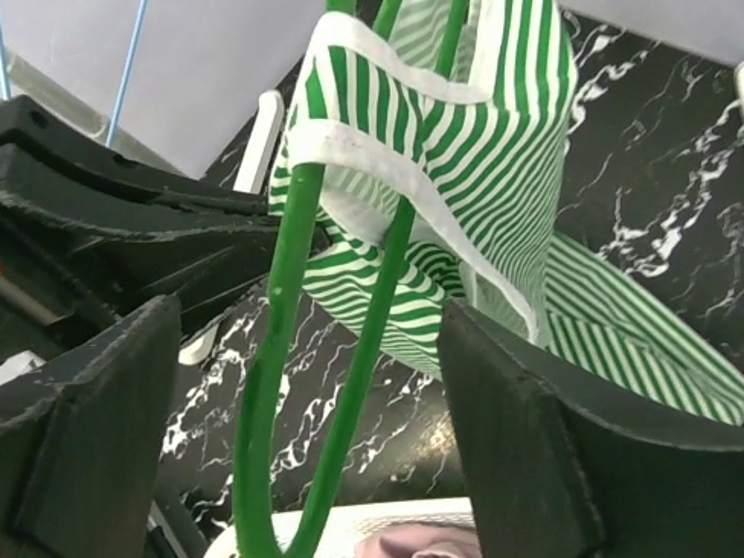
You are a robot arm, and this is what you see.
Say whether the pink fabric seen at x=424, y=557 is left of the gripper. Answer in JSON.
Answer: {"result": false}
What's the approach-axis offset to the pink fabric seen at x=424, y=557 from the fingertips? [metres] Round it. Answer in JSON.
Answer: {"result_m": 0.02}
